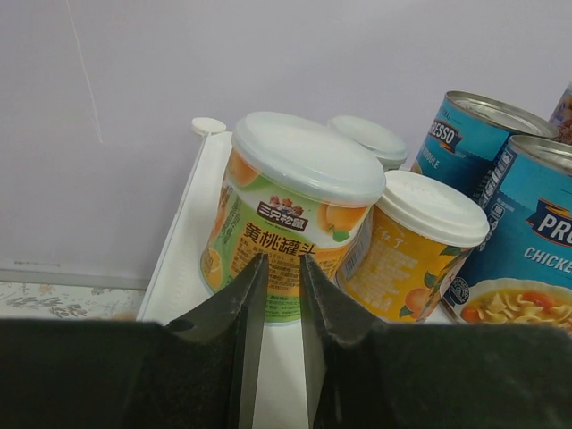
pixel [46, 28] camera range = 0.376 meters
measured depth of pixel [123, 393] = 0.033 meters
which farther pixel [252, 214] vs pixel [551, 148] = pixel [551, 148]
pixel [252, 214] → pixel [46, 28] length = 0.389 meters
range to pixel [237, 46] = 0.407 meters
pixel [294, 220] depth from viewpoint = 0.154 meters
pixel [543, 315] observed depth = 0.189 meters
